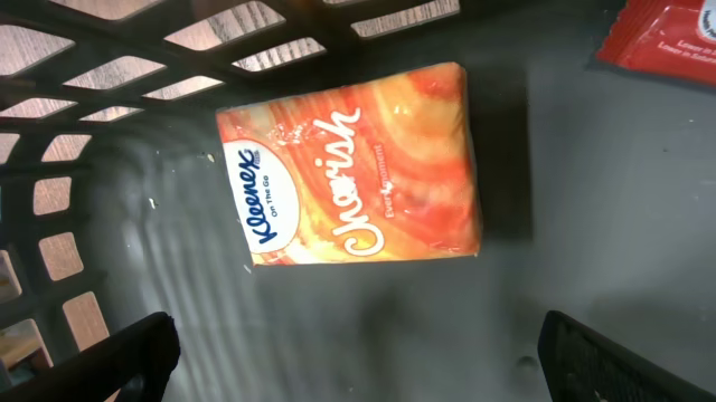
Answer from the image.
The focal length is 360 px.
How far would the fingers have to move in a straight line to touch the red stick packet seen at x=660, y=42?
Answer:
about 100 millimetres
